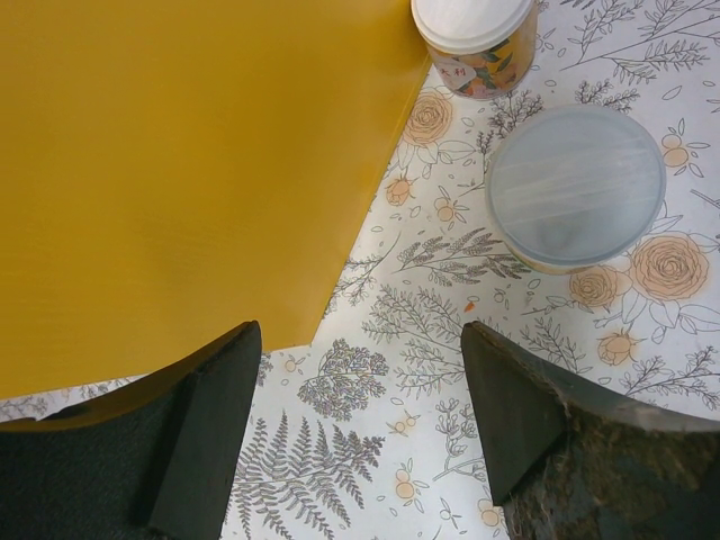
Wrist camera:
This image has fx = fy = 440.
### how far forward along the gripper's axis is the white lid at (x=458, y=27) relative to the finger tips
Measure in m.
0.170 meters

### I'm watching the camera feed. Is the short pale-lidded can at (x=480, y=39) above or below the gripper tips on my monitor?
above

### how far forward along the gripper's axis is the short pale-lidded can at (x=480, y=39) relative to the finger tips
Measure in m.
0.162 meters

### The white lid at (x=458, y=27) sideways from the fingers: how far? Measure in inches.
2.0 inches right

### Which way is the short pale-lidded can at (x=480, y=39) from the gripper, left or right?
right

